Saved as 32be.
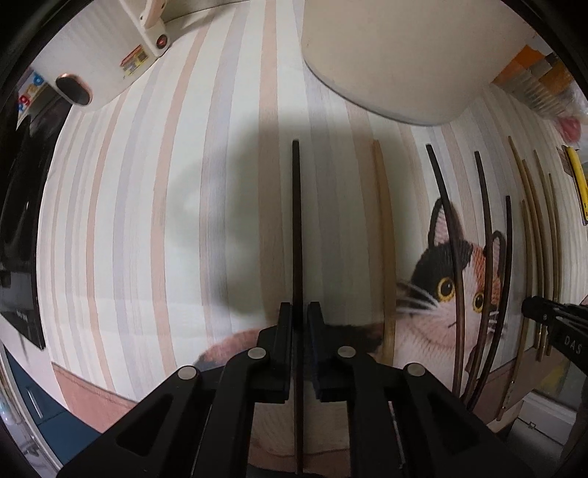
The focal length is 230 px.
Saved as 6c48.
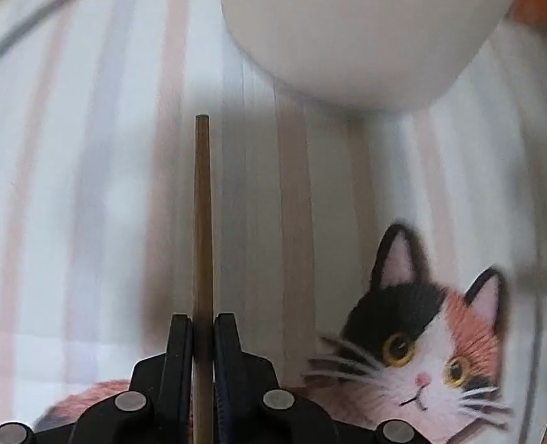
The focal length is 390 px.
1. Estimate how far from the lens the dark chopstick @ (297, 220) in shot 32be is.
12.6 centimeters
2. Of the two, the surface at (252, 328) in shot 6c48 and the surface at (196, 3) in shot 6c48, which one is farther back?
the surface at (196, 3) in shot 6c48
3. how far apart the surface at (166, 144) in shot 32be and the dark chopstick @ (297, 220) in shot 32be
10.9 centimeters
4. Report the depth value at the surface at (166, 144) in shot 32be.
12.8 centimeters
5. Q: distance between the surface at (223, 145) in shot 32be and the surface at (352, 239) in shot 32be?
9.9 centimeters
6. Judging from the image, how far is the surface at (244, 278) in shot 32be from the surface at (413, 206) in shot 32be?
11.1 centimeters
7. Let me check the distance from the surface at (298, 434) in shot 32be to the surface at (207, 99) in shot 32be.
25.1 centimeters
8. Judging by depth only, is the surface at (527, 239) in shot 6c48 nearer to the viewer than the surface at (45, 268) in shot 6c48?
no
